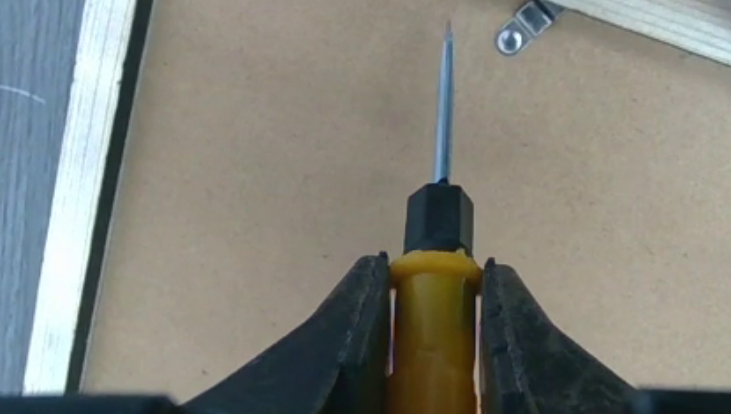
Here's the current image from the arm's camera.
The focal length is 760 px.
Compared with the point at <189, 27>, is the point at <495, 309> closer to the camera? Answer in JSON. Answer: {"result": true}
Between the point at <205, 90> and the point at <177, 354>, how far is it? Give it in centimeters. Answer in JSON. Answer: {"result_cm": 8.8}
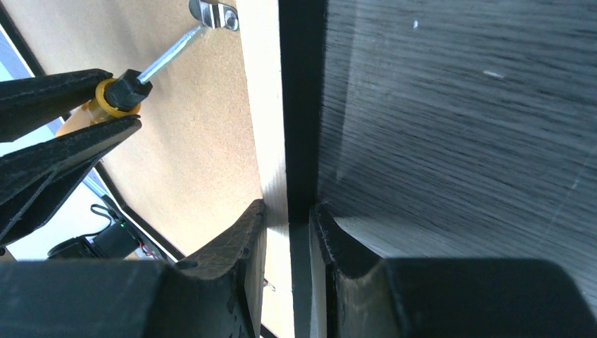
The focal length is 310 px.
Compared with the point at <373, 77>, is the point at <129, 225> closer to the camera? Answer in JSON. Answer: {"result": false}
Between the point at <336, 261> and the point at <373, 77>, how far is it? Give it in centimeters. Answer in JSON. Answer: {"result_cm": 5.3}
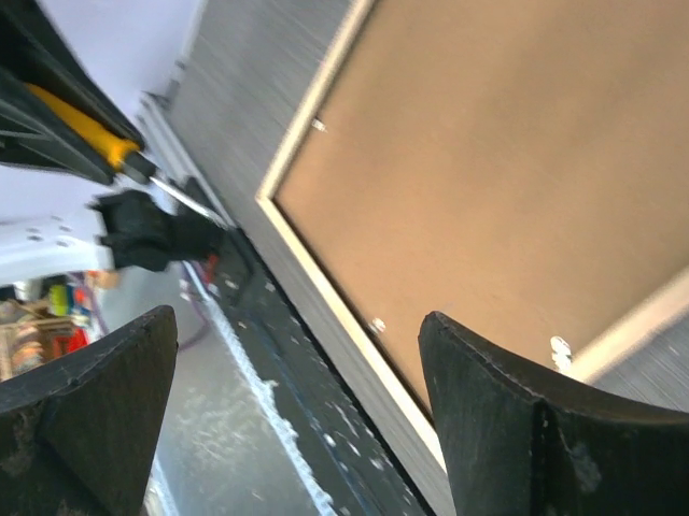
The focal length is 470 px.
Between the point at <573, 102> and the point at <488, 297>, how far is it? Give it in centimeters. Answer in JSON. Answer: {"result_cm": 13.6}
